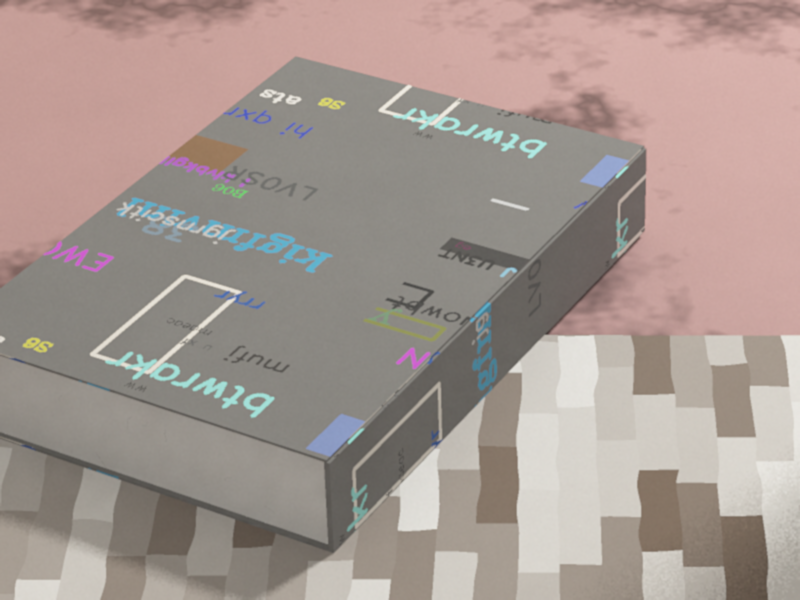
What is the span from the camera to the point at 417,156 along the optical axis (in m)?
1.039

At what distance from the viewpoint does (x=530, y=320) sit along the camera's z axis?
99.0 cm

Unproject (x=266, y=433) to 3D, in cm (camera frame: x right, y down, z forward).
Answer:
(-4.1, 4.1, 89.7)

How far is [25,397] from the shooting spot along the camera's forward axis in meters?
0.947

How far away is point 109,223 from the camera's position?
1.006m

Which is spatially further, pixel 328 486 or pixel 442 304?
pixel 442 304

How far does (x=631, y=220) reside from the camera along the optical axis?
3.432ft

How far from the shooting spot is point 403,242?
0.990 metres

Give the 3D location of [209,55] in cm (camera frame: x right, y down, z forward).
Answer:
(-7.8, -10.1, 118.9)

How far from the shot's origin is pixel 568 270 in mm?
1008

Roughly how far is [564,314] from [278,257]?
0.351 feet

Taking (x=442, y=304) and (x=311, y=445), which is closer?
(x=311, y=445)

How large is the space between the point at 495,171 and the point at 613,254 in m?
0.053

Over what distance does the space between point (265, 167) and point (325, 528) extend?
0.590 ft

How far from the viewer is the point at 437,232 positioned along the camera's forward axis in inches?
39.16

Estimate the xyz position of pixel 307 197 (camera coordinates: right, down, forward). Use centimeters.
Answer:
(-3.3, -3.6, 101.7)

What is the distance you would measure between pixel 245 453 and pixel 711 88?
13.01 inches

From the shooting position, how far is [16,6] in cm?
123.2

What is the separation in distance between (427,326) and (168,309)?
0.285 feet

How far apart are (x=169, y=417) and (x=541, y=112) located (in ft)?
0.928
